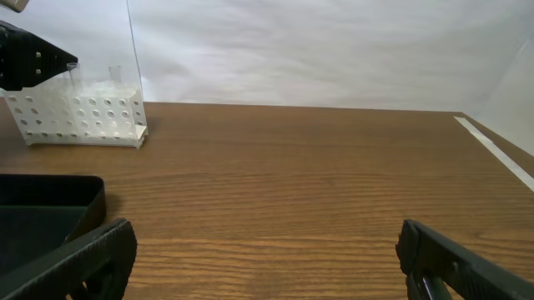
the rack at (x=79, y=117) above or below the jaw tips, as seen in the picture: Above.
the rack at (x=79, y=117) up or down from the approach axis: Down.
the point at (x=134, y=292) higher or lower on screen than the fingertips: Lower.
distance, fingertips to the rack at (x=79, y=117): 0.45 metres.
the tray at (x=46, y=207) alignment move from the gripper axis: 0.27 metres to the left / 0.14 metres down.
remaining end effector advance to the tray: 0.18 metres.
